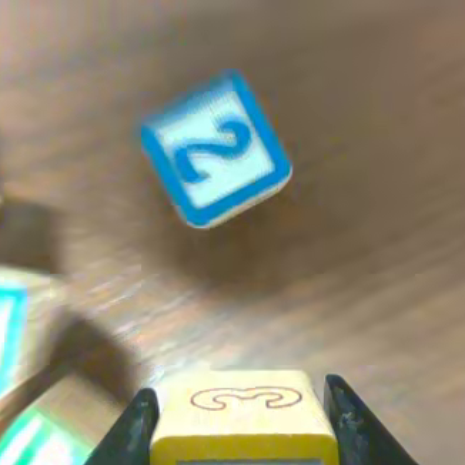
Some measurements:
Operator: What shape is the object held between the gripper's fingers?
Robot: It is a block shaped like a cube.
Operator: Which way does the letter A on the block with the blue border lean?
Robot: The block with the blue border shows what looks like a number 2, not a letter A.
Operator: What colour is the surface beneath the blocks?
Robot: The surface is brown.
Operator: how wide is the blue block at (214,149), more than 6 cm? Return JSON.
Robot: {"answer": false}
